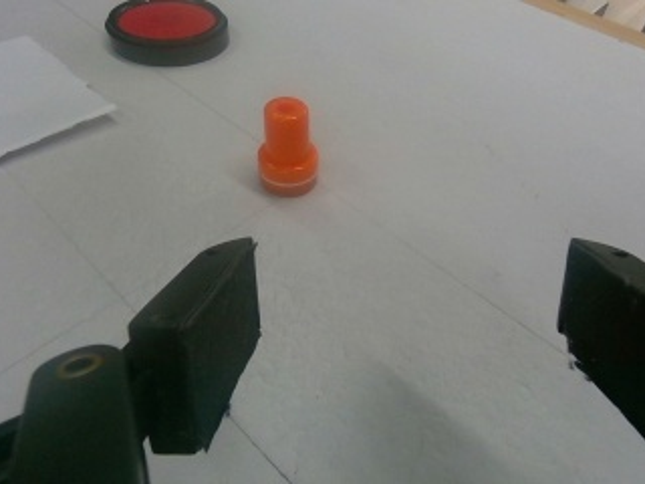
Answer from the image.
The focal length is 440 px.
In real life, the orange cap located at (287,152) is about 3.9 cm long.
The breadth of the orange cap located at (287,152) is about 2.1 cm.
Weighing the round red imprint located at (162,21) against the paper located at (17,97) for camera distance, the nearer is the paper.
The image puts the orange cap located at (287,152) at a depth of 17.8 cm.
